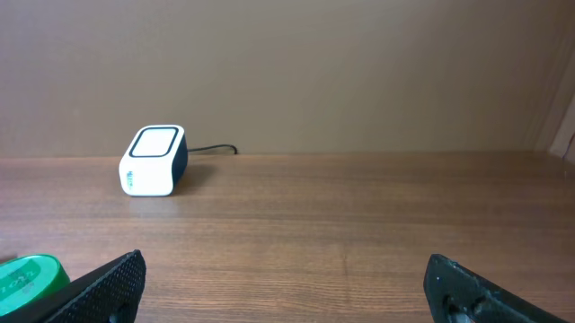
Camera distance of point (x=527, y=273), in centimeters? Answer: 32.3 centimeters.
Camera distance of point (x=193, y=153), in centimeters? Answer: 64.4 centimeters.
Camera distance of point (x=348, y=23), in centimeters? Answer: 52.2 centimeters.
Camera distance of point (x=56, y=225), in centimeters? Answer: 42.3 centimeters.
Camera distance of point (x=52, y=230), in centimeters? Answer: 41.5 centimeters.
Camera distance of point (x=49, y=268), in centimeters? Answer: 23.0 centimeters.
